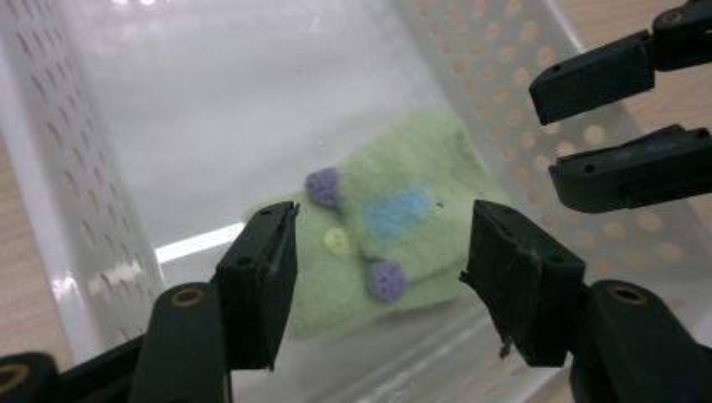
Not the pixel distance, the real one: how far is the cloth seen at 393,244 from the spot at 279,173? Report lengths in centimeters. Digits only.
8
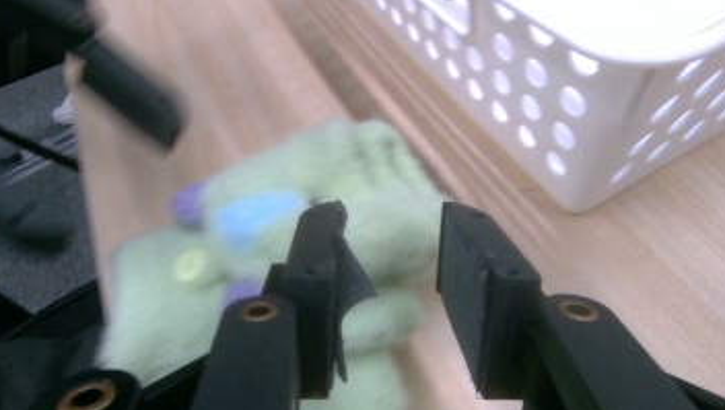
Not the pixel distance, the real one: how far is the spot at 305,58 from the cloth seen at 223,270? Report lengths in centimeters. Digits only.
15
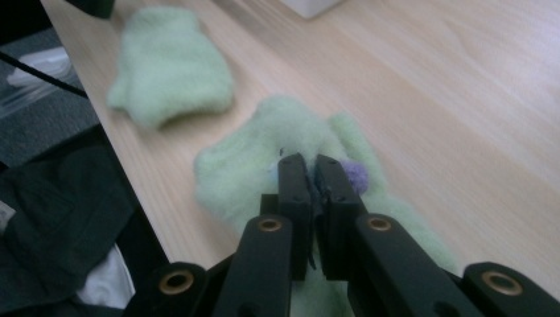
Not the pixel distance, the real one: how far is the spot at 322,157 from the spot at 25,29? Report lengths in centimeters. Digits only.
166
